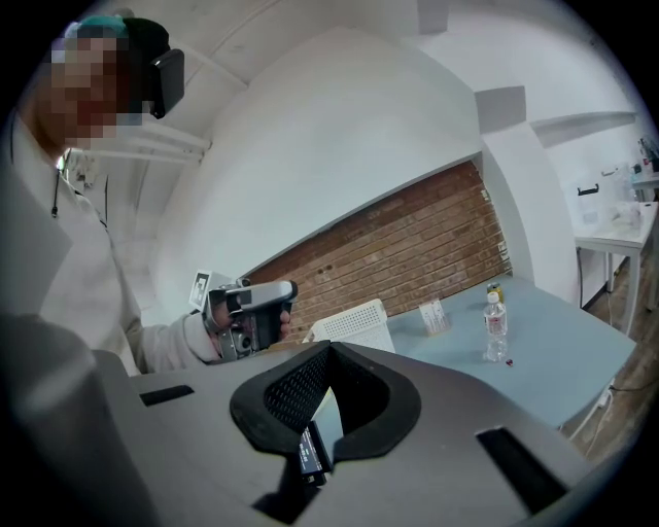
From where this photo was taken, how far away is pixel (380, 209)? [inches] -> 27.7 in
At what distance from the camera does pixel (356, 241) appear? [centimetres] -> 76.6 cm
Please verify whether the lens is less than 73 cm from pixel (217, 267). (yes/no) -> no
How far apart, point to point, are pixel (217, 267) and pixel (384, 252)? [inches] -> 45.1 in
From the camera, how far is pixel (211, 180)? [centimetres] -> 95.6 cm
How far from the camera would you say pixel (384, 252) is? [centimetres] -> 73.4 cm
